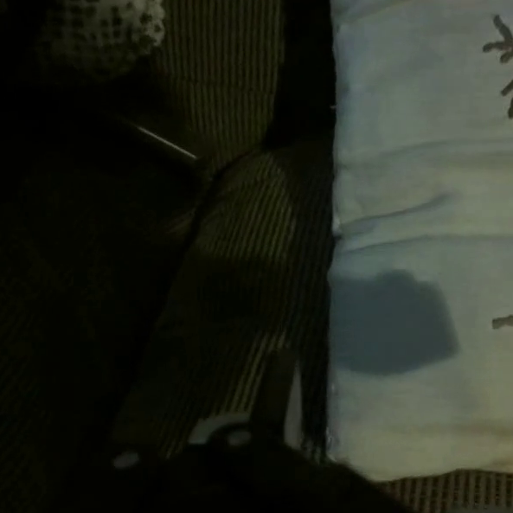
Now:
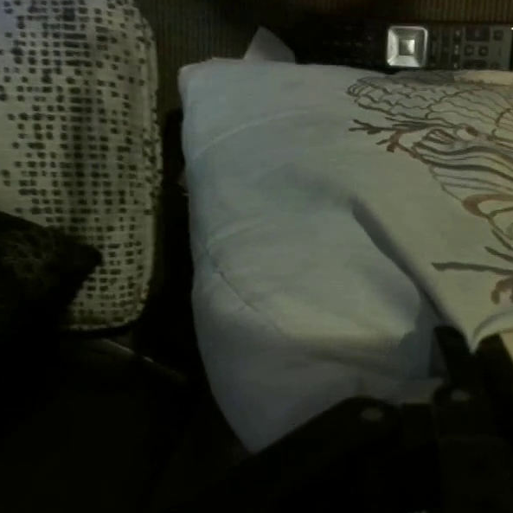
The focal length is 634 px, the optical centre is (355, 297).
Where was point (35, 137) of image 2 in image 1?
out of view
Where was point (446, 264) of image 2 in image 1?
moved
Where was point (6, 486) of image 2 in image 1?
out of view
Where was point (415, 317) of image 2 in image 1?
moved
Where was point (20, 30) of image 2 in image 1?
out of view
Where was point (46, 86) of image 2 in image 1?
out of view
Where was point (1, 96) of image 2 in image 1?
out of view
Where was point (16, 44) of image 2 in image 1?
out of view
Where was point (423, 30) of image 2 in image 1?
out of view
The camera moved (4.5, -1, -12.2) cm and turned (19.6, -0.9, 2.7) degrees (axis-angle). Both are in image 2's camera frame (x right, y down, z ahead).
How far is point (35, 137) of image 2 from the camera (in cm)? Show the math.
Match in image 1: out of view, so can't triangulate
Depth ≈ 46.9 cm
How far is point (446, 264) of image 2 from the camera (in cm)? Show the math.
Match in image 1: it moved, so can't triangulate
Depth ≈ 17.7 cm
